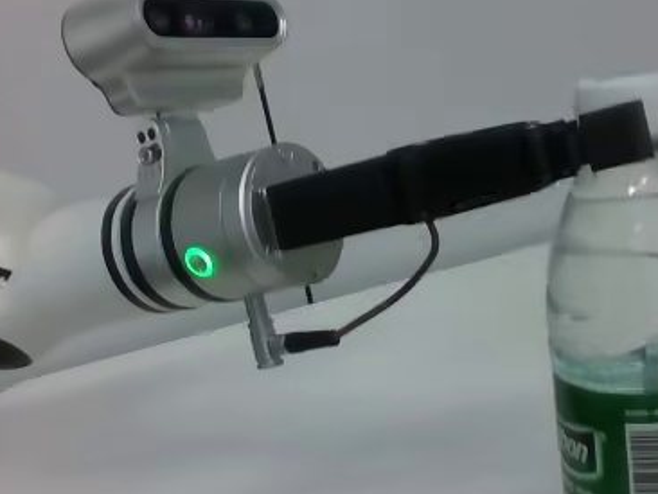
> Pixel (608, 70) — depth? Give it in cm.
81.7 cm
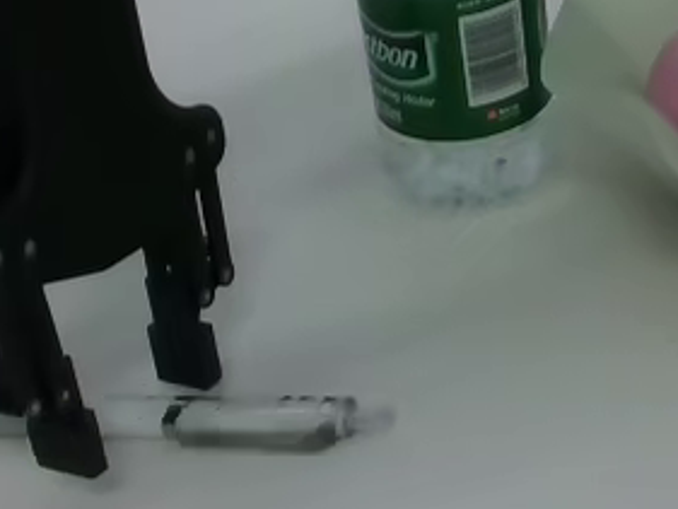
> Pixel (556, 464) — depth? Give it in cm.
37.9 cm
